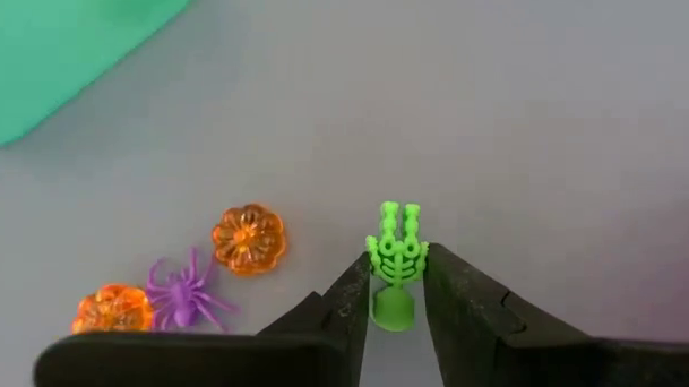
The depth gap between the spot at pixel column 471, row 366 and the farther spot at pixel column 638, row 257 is 4.8 centimetres.
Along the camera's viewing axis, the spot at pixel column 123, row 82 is 14.4 centimetres out.
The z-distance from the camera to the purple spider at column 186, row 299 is 11.9 centimetres.
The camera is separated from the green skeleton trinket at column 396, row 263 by 10.3 centimetres.
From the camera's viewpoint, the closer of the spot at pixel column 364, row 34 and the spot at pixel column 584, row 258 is the spot at pixel column 584, row 258.
